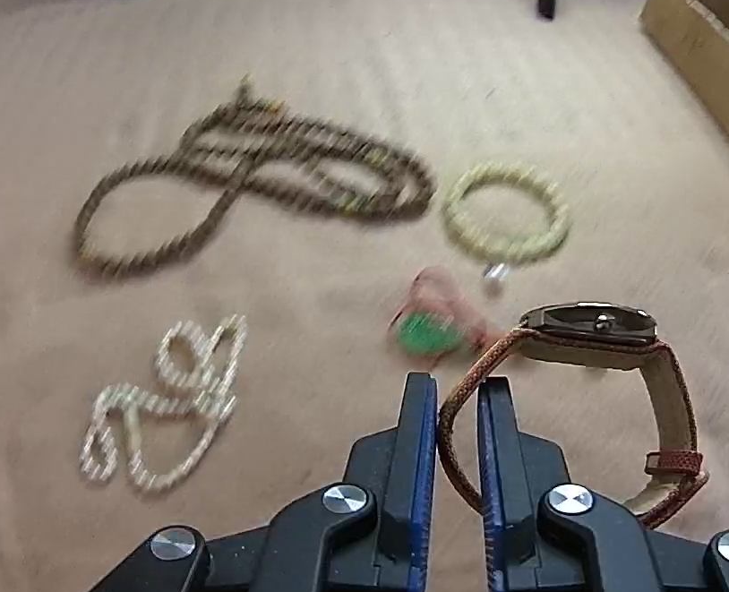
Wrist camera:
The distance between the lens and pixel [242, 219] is 25.2 centimetres.
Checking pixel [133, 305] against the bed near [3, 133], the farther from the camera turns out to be the bed near [3, 133].
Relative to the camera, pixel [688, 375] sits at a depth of 21.1 centimetres.
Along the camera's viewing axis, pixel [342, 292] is 23.2 centimetres out.
